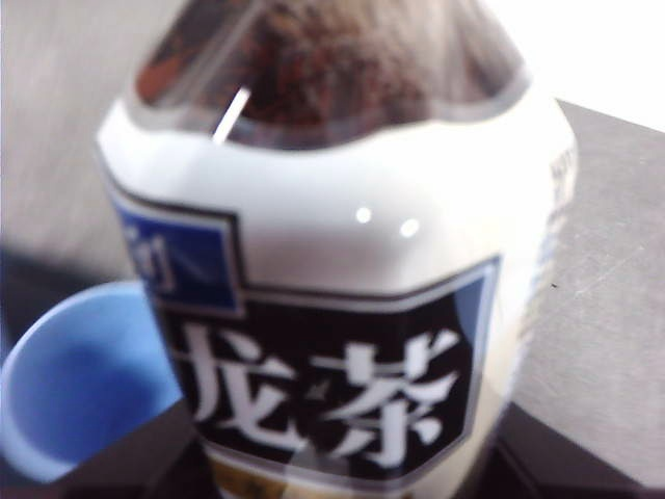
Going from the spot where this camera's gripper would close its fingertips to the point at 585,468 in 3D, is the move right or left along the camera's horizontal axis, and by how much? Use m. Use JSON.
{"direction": "right", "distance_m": 0.035}

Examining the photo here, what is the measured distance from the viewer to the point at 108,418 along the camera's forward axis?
251 mm

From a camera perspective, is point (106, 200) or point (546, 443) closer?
point (546, 443)

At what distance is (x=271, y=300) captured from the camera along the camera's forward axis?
5.2cm

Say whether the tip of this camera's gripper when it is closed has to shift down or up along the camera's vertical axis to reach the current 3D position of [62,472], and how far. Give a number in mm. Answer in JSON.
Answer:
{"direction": "down", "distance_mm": 57}

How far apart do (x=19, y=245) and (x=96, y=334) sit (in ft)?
0.564

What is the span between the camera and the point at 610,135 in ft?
1.893

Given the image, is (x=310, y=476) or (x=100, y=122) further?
(x=100, y=122)

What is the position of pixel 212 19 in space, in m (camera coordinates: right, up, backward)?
(-0.016, 0.029, -0.060)

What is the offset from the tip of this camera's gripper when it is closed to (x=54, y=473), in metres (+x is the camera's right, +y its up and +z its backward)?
(-0.110, -0.057, -0.056)

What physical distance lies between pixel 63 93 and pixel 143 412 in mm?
339

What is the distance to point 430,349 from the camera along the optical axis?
5.9cm

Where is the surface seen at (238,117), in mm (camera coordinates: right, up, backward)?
(-12, 15, -54)

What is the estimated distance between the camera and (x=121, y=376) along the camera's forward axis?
26.0 centimetres

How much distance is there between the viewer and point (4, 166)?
0.388 meters

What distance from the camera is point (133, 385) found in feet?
0.878

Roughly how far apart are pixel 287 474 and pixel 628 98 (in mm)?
633

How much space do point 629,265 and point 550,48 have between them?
0.259m

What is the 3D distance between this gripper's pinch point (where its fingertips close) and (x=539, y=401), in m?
0.286

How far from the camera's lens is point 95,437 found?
230 mm

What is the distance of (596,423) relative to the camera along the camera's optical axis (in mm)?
349

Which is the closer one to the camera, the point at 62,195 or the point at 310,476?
the point at 310,476

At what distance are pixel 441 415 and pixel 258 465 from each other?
2.6 centimetres

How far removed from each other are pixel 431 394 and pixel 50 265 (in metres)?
0.360

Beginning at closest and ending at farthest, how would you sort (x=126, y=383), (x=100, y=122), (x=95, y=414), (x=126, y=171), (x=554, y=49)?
(x=126, y=171) → (x=95, y=414) → (x=126, y=383) → (x=100, y=122) → (x=554, y=49)

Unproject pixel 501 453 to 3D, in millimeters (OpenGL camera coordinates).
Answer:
(26, -33, -76)

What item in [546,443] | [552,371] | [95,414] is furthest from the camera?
[552,371]
